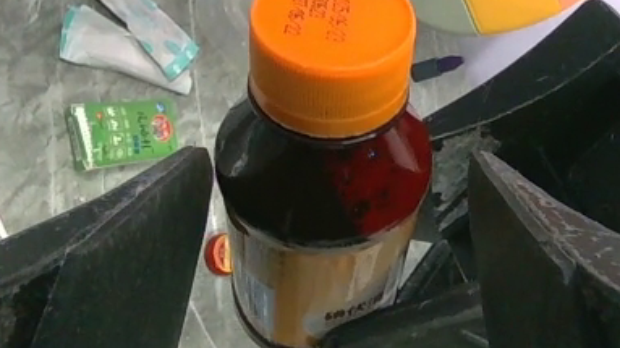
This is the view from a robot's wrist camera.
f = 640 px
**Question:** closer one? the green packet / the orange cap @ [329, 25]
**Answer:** orange cap

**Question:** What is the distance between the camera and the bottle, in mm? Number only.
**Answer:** 116

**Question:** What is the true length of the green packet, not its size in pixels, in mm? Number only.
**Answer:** 57

